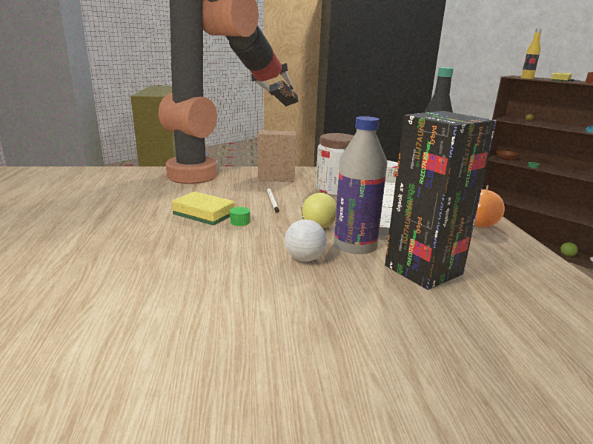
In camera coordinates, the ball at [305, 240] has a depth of 56 centimetres.
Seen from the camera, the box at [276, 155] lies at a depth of 89 centimetres.
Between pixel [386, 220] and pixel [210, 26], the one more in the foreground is pixel [386, 220].
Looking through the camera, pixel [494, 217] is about 69 centimetres away.
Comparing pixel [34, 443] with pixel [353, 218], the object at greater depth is pixel [353, 218].
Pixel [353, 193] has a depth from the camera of 58 centimetres.
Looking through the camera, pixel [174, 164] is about 87 centimetres away.
